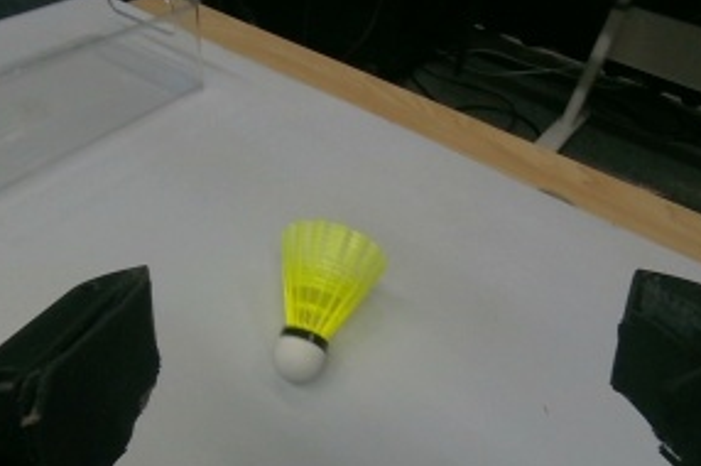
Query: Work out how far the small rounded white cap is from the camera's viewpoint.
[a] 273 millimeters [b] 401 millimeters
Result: a
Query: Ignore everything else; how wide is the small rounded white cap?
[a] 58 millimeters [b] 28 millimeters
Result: b
